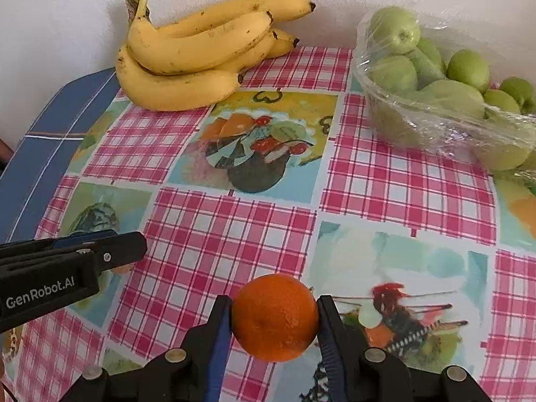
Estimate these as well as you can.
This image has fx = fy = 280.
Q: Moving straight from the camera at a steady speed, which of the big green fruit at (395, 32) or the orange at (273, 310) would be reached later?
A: the big green fruit
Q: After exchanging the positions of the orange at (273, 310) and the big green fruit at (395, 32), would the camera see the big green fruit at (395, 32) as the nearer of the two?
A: yes
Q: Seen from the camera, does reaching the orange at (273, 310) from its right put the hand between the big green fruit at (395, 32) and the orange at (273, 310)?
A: yes
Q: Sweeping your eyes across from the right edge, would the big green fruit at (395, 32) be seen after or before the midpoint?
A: before
